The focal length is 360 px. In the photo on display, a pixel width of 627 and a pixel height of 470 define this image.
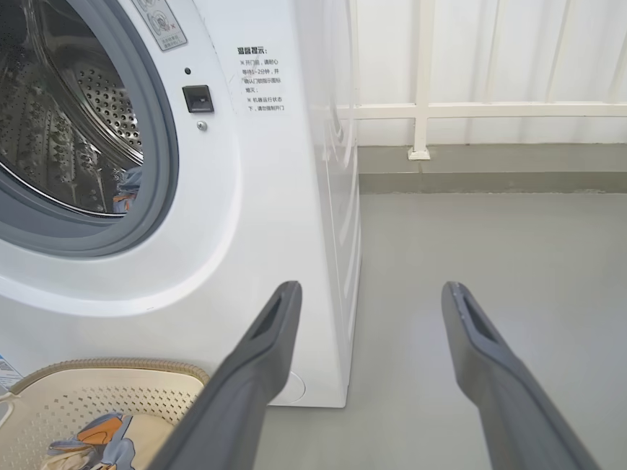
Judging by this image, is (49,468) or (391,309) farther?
(391,309)

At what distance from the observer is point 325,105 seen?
0.350 metres

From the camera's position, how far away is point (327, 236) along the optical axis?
14.05 inches

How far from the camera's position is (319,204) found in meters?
0.331

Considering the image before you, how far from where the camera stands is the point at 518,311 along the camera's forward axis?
63.6cm

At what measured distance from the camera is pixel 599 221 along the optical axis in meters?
0.842

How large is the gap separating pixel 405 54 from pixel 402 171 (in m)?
0.327

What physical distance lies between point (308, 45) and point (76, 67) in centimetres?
49.6

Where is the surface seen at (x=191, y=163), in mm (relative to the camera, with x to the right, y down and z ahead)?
(-110, -65, 342)

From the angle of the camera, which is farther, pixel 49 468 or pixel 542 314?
pixel 542 314

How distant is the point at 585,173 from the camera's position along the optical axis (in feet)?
3.088

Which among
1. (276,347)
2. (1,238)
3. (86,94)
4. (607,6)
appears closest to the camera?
(276,347)

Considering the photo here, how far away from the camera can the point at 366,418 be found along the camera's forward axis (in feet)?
1.679

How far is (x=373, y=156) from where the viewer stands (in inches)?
45.05

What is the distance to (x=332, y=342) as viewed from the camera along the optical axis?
428mm

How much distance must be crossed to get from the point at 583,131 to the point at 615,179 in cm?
20.7

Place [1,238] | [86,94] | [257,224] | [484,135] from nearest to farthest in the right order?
[257,224] < [1,238] < [86,94] < [484,135]

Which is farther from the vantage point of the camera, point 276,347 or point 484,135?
point 484,135

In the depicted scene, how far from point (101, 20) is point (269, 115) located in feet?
0.462

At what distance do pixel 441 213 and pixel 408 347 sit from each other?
19.75 inches

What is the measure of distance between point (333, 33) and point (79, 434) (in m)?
0.593

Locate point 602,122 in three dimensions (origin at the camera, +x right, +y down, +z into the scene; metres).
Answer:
(0.921, -0.360, 1.012)

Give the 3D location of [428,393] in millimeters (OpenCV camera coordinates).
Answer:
(177, 245, 526)
